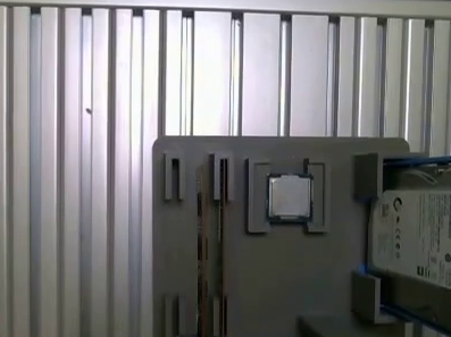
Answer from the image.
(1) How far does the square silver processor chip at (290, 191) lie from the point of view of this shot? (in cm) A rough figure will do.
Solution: About 34 cm.
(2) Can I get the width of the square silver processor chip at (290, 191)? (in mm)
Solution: My estimate is 34 mm.
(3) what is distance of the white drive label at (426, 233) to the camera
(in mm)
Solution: Estimated at 283 mm.
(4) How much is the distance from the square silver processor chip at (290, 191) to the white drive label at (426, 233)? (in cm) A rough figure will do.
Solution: ~10 cm
